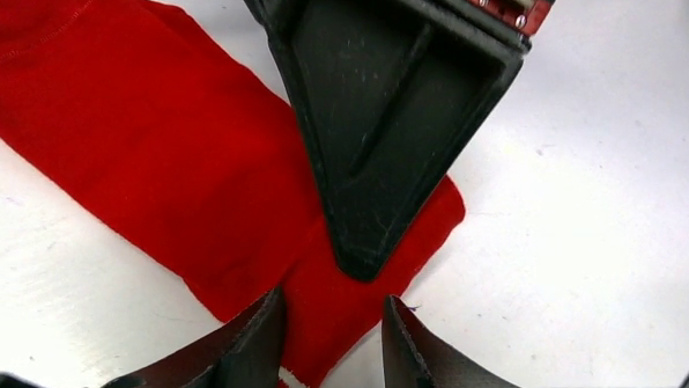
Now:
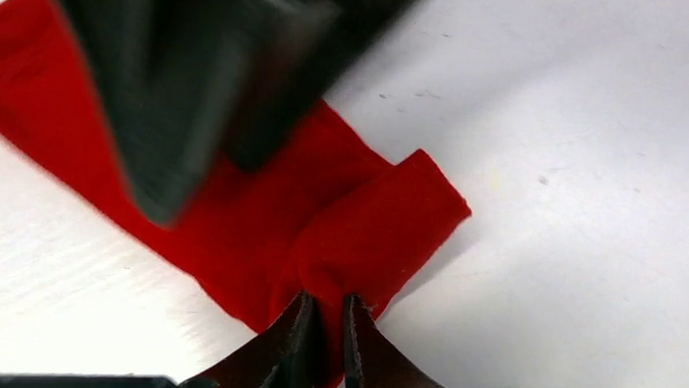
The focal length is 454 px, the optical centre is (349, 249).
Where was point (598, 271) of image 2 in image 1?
[582, 220]
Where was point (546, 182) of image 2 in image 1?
[541, 153]
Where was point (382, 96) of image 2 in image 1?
hidden
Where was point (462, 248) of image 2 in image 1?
[490, 194]
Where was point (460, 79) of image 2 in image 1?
hidden
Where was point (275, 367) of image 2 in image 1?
on the gripper
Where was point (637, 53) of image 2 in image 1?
[590, 73]
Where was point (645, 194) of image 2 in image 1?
[606, 170]
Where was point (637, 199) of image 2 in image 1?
[602, 173]
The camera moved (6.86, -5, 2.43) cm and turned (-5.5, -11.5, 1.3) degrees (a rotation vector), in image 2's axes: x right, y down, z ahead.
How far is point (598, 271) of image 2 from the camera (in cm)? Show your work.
Same point in image 1: (582, 220)
Lens distortion: small
With the camera's turn undone = (582, 220) rotated by (5.5, 11.5, -1.3) degrees = (715, 161)
Parallax in x = 715 - 598 = 117 px
Pixels from centre = 715 - 349 = 366 px
Depth = (focal length * move right - pixels from centre * move ahead) / parallax = (454 * 6.86 - 366 * 2.43) / 117 = (3114.44 - 889.38) / 117 = 2225.06 / 117 = 19.0 cm
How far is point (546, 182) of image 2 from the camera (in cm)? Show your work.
Same point in image 1: (541, 153)
Lens distortion: small
With the camera's turn undone = (541, 153) rotated by (5.5, 11.5, -1.3) degrees = (665, 86)
Parallax in x = 665 - 546 = 119 px
Pixels from centre = 665 - 349 = 316 px
Depth = (focal length * move right - pixels from centre * move ahead) / parallax = (454 * 6.86 - 316 * 2.43) / 119 = (3114.44 - 767.88) / 119 = 2346.56 / 119 = 19.7 cm
